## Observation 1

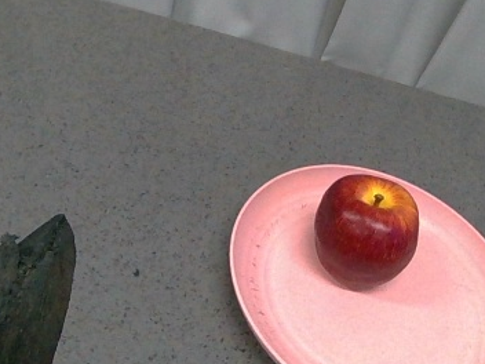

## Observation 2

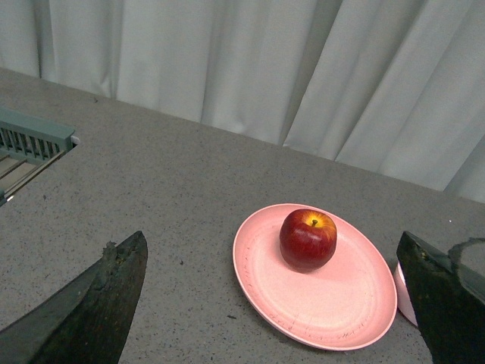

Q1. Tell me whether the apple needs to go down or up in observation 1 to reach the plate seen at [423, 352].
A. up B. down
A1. B.

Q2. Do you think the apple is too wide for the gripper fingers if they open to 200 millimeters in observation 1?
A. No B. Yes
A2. A.

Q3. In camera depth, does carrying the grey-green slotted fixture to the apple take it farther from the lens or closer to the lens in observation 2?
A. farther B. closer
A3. B.

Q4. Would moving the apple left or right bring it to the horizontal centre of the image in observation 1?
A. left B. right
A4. A.

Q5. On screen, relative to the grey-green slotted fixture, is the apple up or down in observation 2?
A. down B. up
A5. A.

